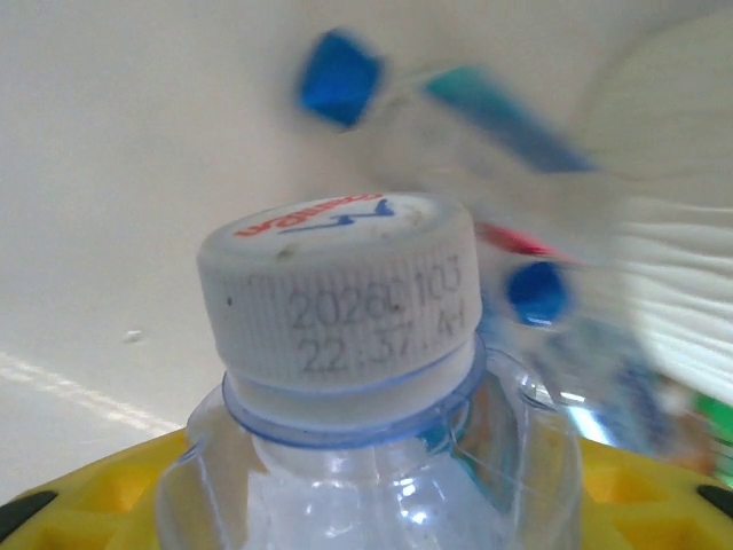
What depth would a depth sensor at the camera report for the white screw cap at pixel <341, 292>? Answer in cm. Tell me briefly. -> Depth: 7.0 cm.
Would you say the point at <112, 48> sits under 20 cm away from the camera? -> yes
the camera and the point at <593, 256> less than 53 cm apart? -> yes
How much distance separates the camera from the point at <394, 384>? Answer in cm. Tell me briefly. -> About 7.9 cm from the camera.
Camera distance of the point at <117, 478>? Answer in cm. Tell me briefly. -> The point at <117, 478> sits about 6.9 cm away.
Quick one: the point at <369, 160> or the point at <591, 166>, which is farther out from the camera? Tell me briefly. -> That would be the point at <591, 166>.
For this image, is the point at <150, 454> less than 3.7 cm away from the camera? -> no
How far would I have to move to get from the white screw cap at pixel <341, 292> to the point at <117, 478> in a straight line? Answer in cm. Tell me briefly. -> Roughly 4.5 cm in a straight line.
